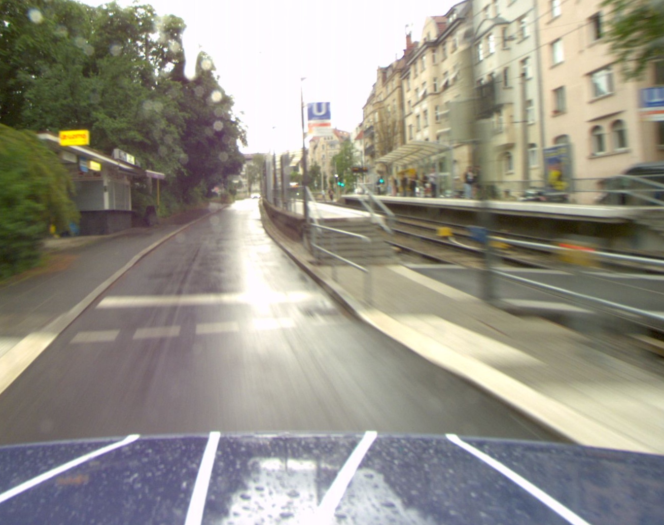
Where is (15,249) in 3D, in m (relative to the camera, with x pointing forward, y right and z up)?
(7.57, -5.92, 0.15)

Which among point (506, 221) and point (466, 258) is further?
point (506, 221)

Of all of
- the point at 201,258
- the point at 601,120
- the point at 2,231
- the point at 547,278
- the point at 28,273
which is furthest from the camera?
the point at 601,120

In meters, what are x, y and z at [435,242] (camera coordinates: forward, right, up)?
(17.95, 3.38, 0.77)

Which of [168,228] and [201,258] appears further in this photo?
[168,228]

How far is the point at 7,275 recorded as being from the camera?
7654 mm

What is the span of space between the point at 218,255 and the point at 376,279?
527cm

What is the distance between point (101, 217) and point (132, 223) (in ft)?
10.5

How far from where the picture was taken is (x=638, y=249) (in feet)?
48.4

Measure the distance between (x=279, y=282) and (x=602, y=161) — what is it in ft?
94.6

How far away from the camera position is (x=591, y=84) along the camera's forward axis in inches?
1255

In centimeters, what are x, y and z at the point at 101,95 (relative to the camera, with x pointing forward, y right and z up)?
(2254, -1277, 911)

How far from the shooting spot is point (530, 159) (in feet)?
112

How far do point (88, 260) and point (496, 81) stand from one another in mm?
39252

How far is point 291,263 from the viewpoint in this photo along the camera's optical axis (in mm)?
11589

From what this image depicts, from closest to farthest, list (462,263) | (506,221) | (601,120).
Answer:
(462,263) < (506,221) < (601,120)

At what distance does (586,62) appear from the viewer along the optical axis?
3204 cm

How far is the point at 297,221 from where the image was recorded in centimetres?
1441

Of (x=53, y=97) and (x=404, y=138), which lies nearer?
(x=53, y=97)

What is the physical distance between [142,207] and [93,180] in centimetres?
593

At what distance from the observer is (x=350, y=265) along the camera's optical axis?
10967mm

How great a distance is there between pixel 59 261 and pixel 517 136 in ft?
125

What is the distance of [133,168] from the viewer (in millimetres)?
18602
